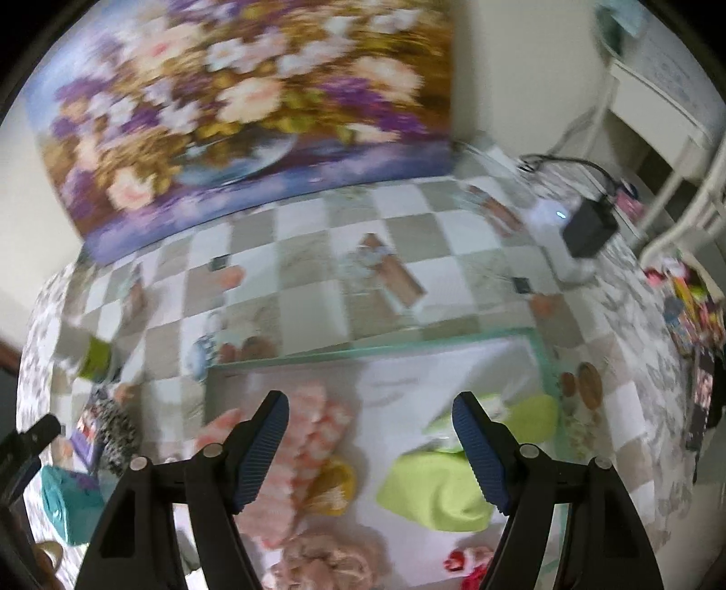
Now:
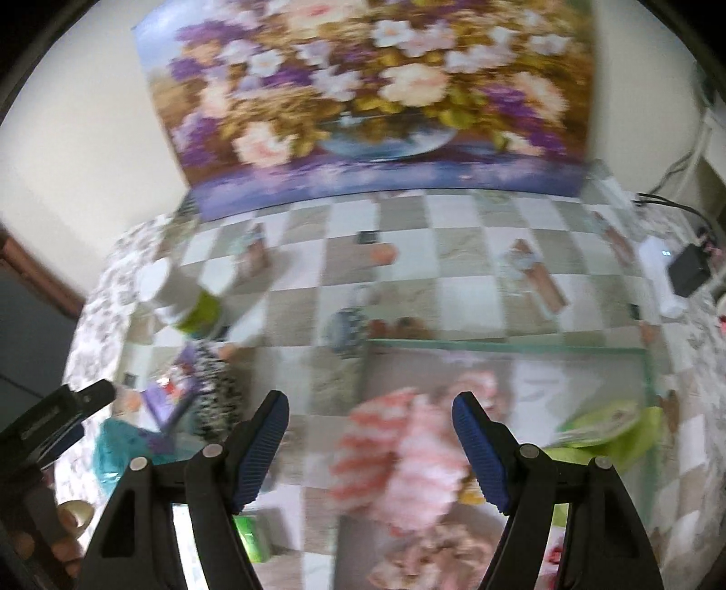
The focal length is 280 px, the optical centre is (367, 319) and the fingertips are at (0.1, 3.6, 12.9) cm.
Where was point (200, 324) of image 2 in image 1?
[94, 370]
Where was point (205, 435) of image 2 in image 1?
[113, 468]
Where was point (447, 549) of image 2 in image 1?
[317, 560]
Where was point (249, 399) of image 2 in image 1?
[142, 431]
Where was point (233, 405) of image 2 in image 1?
[128, 439]
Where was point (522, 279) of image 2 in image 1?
[370, 276]
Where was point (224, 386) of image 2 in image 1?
[116, 423]
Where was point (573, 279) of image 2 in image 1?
[436, 264]
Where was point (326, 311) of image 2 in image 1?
[187, 342]
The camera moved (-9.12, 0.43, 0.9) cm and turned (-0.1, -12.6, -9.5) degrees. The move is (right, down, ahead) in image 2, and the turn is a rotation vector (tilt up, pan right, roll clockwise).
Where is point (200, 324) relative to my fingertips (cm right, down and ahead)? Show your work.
Match in image 1: (94, 370)
Lens distortion: too large to triangulate
Estimated depth ≈ 25.4 cm
Right of the camera ≈ -17.4 cm
Down from the camera ≈ 0.5 cm
Offset = (right, down, depth) - fingertips = (-17.4, 0.5, 25.4) - (0.1, 3.6, 12.9) = (-17.5, -3.1, 12.5) cm
Between the fingers? no
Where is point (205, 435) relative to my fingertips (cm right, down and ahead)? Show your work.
Match in image 1: (113, 468)
Lens distortion: too large to triangulate
Estimated depth ≈ 20.9 cm
Right of the camera ≈ -14.8 cm
Down from the camera ≈ 10.5 cm
Offset = (right, down, depth) - fingertips = (-14.8, 10.5, 20.9) - (0.1, 3.6, 12.9) = (-14.9, 6.9, 8.0) cm
Between the fingers? no
